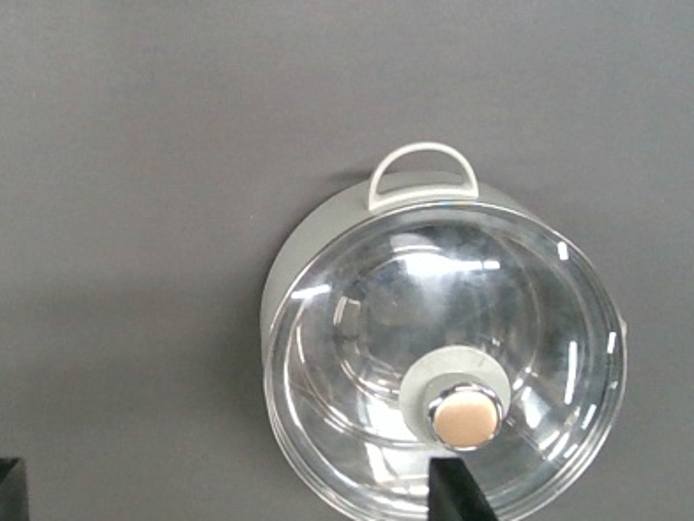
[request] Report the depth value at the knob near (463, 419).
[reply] Its depth is about 40.2 centimetres.
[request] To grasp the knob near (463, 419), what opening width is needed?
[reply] Somewhere near 4.0 centimetres.
